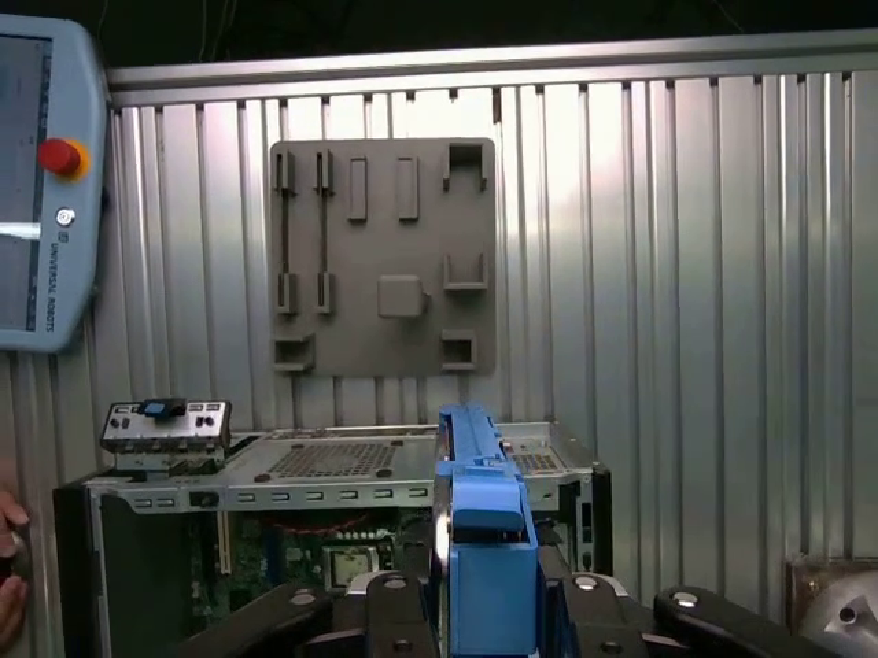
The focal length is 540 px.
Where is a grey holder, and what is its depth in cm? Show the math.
Position in the image: (386, 243)
Edges: (382, 141), (383, 375)
Span in pixels = √((383 - 382)² + (375 - 141)²) = 234 px
Real span ≈ 21.6 cm
Distance = focal length · real span / span in pixels = 540 · 21.6 / 234 = 49.8 cm
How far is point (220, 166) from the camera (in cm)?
51.0
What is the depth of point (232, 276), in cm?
51.5
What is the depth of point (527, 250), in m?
0.505
